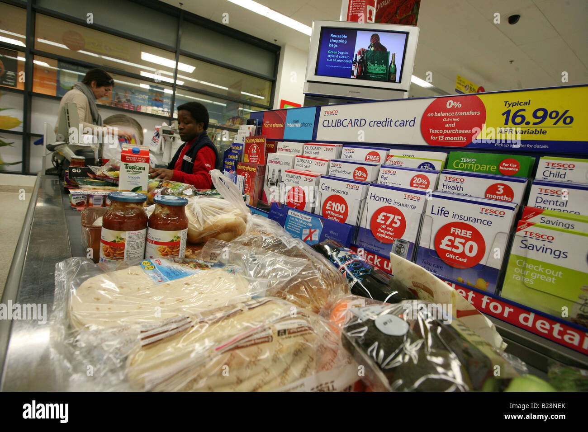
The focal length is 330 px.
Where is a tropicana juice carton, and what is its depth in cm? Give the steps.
Location: (134, 169)
Edge pixels: (133, 191), (135, 146)
Size in the image = √((135 − 133)² + (191 − 146)²) = 45 px
Actual size ≈ 21.0 cm
Depth = focal length × actual size ÷ size in the image = 330 × 21.0 ÷ 45 = 154.0 cm
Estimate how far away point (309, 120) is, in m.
1.904
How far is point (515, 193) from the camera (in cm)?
108.2
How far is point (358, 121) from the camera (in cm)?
166.2
